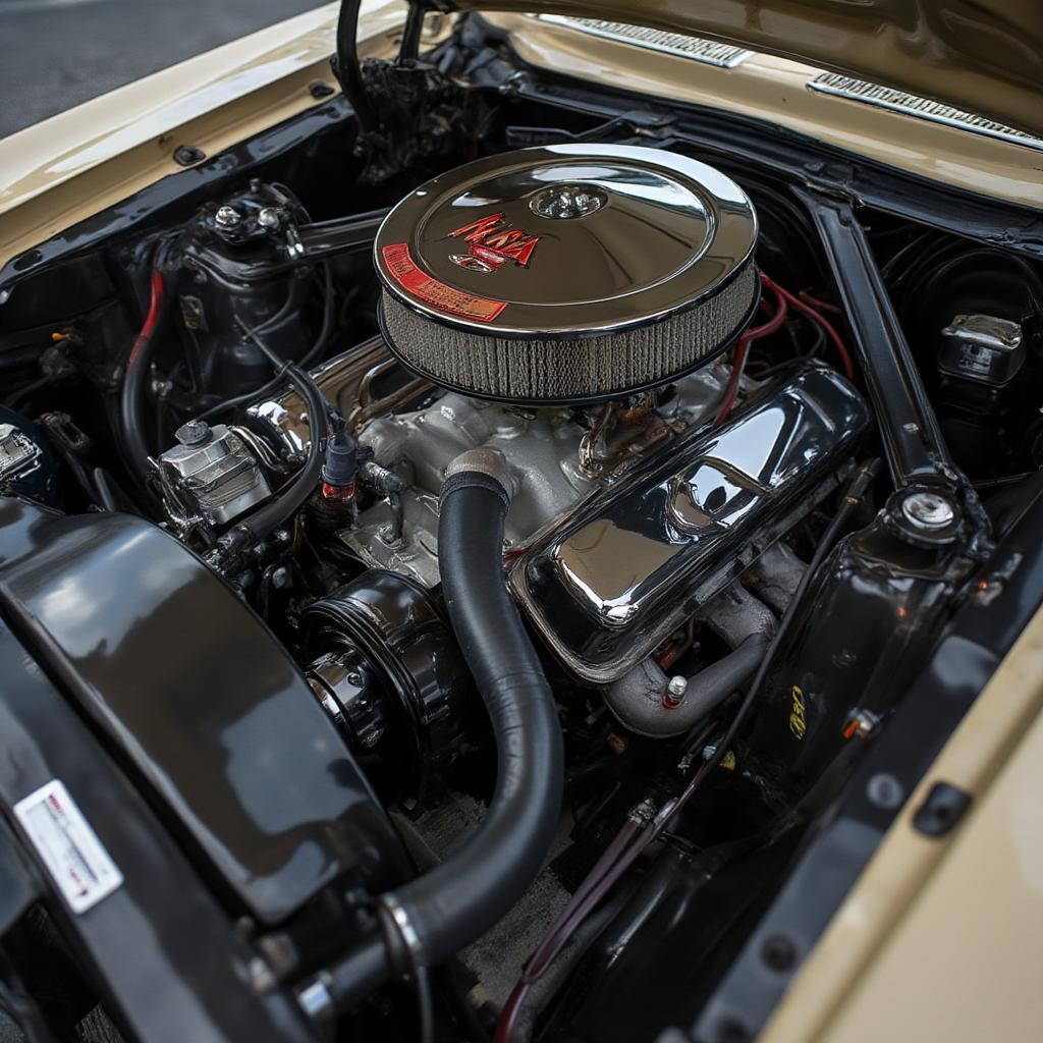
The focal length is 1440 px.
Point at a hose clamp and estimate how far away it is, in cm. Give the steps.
Location: (401, 930)
Endpoints: (384, 895), (419, 966)
Span in pixels = √((419 - 384)² + (966 - 895)²) = 79 px
Physical span ≈ 5.4 cm
Depth = focal length · physical span / span in pixels = 1440 · 5.4 / 79 = 98.4 cm
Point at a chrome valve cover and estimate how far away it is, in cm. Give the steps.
Location: (687, 525)
Endpoints: (542, 635), (856, 393)
Span in pixels = √((856 - 542)² + (635 - 393)²) = 396 px
Physical span ≈ 35.4 cm
Depth = focal length · physical span / span in pixels = 1440 · 35.4 / 396 = 128.7 cm
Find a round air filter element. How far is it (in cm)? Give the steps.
Location: (568, 273)
Endpoints: (384, 292), (750, 255)
Span in pixels = √((750 - 384)² + (292 - 255)²) = 368 px
Physical span ≈ 32.9 cm
Depth = focal length · physical span / span in pixels = 1440 · 32.9 / 368 = 128.7 cm
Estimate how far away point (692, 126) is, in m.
1.681
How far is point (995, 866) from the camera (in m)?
0.989
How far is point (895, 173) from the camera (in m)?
1.548
